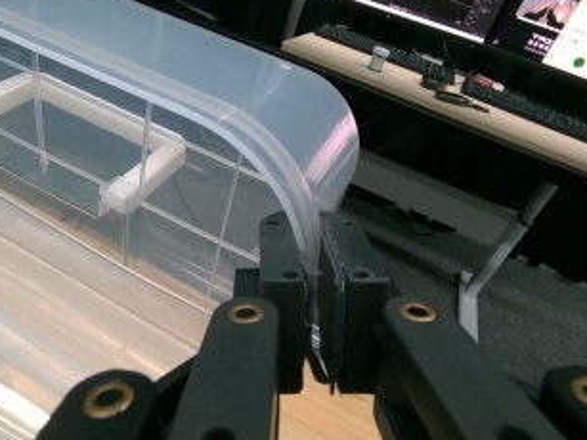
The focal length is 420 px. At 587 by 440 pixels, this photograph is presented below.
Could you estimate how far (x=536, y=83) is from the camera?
4.482 ft

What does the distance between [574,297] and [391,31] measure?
143.1 cm

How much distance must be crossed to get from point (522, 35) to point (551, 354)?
1.111 metres

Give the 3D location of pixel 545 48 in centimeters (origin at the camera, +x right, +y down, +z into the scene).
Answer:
(76.2, -52.0, 129.0)

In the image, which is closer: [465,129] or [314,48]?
[465,129]

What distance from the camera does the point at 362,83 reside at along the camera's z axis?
969 mm

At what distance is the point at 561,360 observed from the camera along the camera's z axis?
155.0cm

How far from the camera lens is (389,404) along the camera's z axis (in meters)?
0.079

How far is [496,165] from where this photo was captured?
1.776 meters

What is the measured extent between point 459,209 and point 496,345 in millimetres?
498

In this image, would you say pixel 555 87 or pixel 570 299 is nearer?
pixel 555 87

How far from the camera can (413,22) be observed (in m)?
1.366

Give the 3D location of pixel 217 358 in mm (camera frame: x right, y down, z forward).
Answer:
(-11, 21, 62)

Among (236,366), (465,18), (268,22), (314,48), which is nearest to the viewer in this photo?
(236,366)

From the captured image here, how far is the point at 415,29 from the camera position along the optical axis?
4.608 feet

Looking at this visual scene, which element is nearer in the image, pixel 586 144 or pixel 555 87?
pixel 586 144

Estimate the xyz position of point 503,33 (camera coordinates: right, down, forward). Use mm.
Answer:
(647, -577, 1309)

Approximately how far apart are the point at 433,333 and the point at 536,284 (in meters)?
2.145

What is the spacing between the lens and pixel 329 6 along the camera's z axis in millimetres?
1469

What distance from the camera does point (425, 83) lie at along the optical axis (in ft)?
3.637

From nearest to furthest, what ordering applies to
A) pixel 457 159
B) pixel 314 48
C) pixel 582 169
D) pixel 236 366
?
pixel 236 366 → pixel 582 169 → pixel 314 48 → pixel 457 159

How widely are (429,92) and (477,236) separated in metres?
0.706

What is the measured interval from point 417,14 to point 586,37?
482 mm
